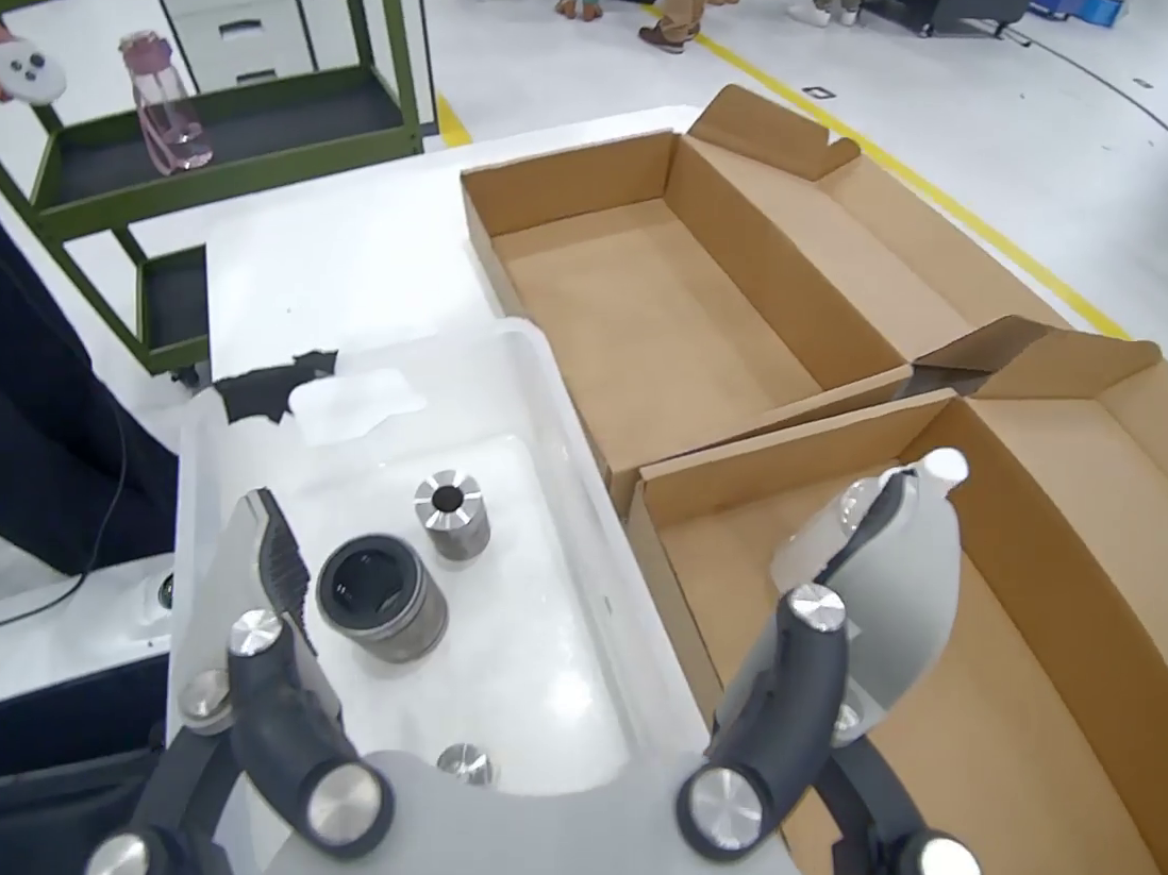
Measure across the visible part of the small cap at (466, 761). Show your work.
Real size ≈ 2.7 cm
Edge pixels: (445, 751), (494, 775)
Apparent size = √((494 - 445)² + (775 - 751)²) = 55 px
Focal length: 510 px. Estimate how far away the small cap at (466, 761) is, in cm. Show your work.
Distance = focal length × real size / apparent size = 510 × 2.7 / 55 = 25.0 cm
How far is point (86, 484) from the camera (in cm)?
71.2
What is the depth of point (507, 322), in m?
0.29
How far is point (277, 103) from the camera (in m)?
1.07
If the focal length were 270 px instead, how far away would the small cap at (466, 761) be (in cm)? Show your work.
Distance = focal length × real size / apparent size = 270 × 2.7 / 55 = 13.3 cm
